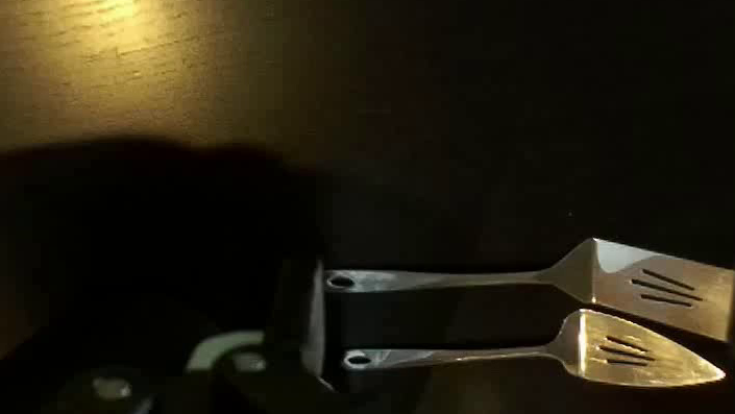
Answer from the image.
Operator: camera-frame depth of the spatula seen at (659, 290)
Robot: That's 0.518 m.
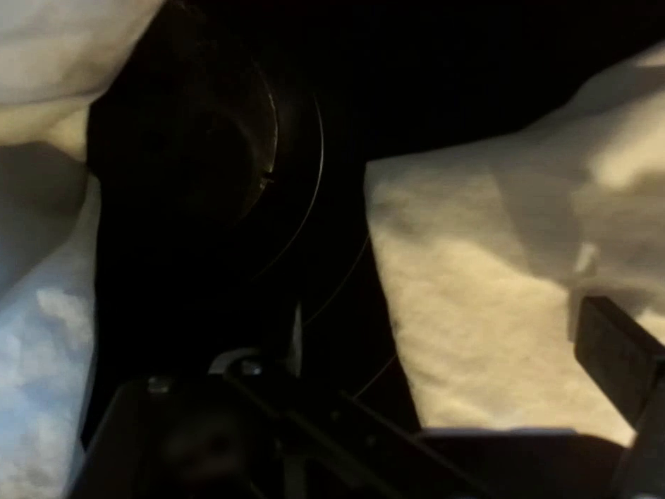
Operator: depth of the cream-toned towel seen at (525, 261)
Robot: That's 0.159 m.
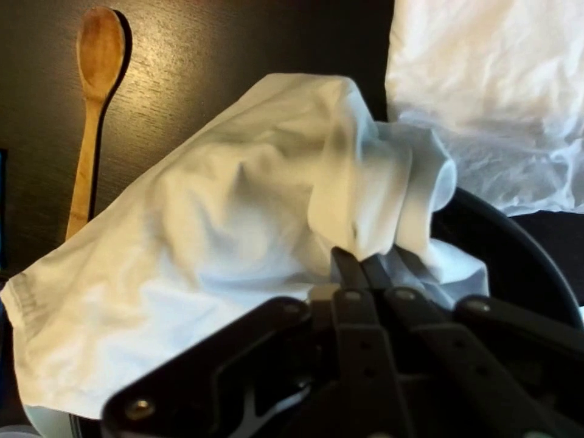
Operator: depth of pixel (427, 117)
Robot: That's 0.445 m.
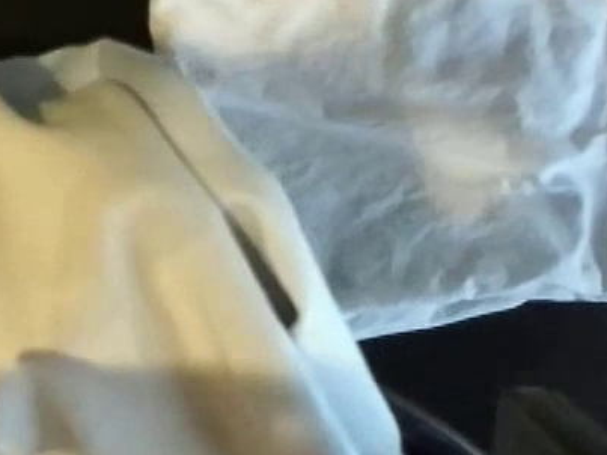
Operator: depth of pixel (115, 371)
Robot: That's 0.191 m.
